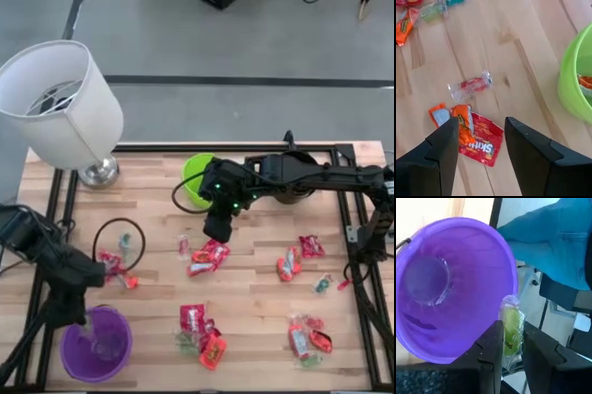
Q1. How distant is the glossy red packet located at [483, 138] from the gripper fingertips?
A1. It's 0.195 m.

